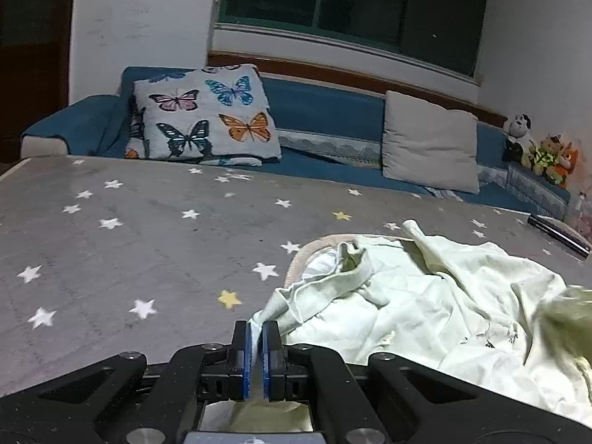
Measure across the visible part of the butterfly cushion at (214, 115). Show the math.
Actual size ≈ 58.8 cm
Endpoints: (135, 121), (268, 112)
Size in the image = sqrt((268 - 135)^2 + (121 - 112)^2) = 133 px
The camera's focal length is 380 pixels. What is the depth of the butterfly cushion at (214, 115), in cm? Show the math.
Distance = focal length * actual size / size in the image = 380 * 58.8 / 133 = 168.0 cm
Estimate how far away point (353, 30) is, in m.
2.352
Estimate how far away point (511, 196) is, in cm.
182.4
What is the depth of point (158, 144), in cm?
143.5
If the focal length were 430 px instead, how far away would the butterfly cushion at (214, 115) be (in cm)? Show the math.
Distance = focal length * actual size / size in the image = 430 * 58.8 / 133 = 190.1 cm
